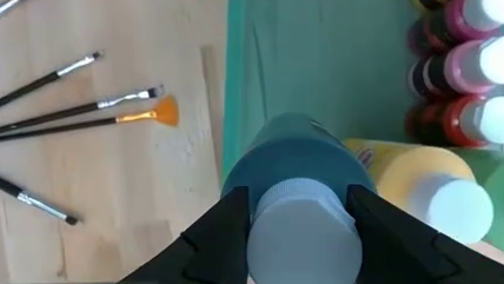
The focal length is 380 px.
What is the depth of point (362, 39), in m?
0.309
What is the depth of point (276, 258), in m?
0.091
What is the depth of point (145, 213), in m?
0.309
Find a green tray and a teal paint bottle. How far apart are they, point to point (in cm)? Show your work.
Green tray: at (324, 44), depth ~ 30.8 cm
Teal paint bottle: at (294, 172), depth ~ 11.0 cm
Gap in the image plane ~ 9.4 cm
Depth gap = 30.8 - 11.0 = 19.8 cm
Total distance = sqrt(gap in the image plane**2 + depth gap**2) = sqrt(9.4**2 + 19.8**2) = 21.9 cm
